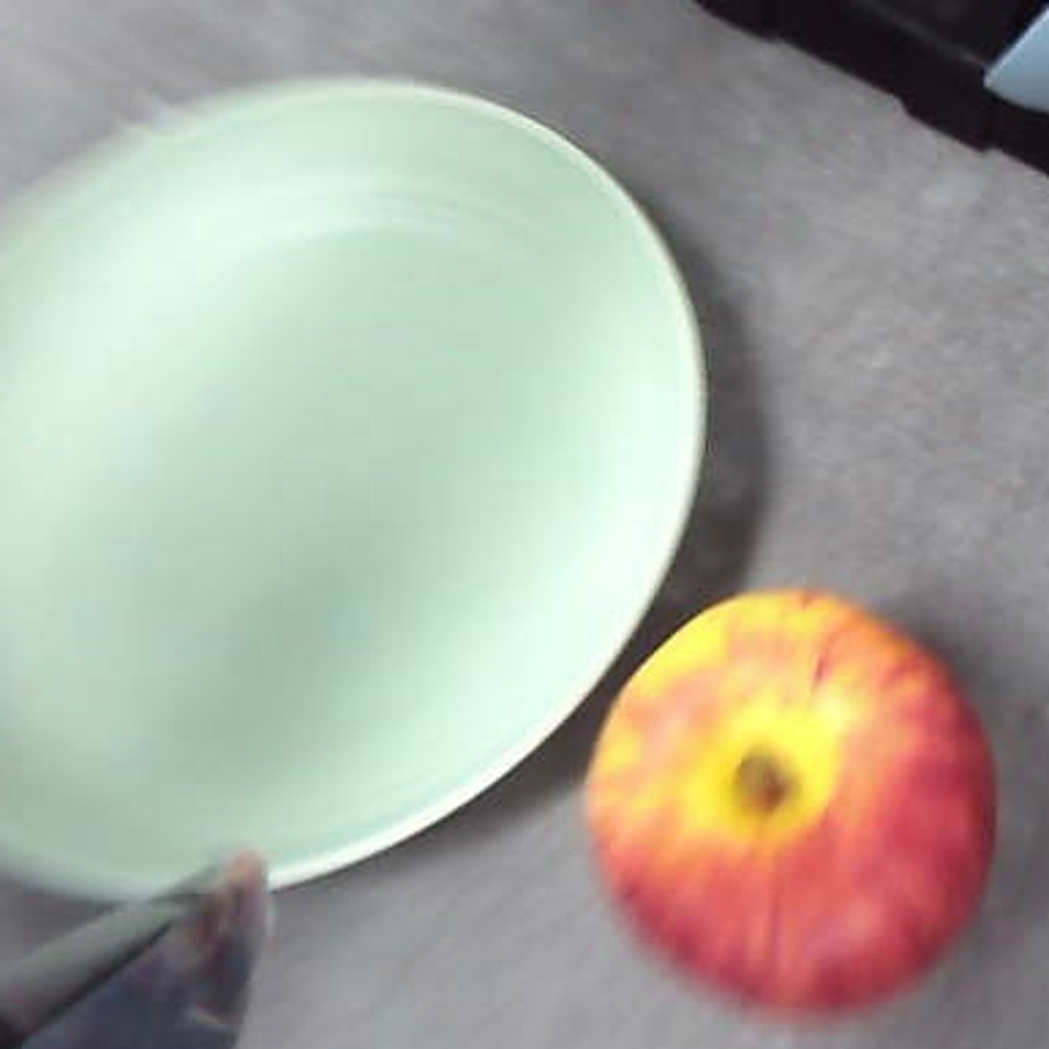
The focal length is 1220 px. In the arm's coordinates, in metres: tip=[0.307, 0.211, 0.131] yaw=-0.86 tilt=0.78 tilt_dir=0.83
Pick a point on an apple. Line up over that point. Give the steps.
Apple: pixel (788, 799)
Going straight down, the gripper lands at: (738, 973)
Offset right in the image ≈ 0.009 m
Offset up in the image ≈ 0.027 m
Image right, in the arm's axes = (cos(yaw), sin(yaw)) = (cos(-0.86), sin(-0.86)) = (0.652, -0.758)
Image up, in the arm's axes = (-sin(yaw), cos(yaw)) = (0.758, 0.652)
Move = offset right × image right + offset up × image up = 0.009 × (0.652, -0.758) + 0.027 × (0.758, 0.652) = (0.026, 0.011) m
Target = tip + move = (0.307, 0.211) + (0.026, 0.011) = (0.333, 0.222) m
Length of the move = √(0.026² + 0.011²) = 0.028 m
Lined up before the move (within 0.02 m)? 0.028 ≥ 0.02, so no
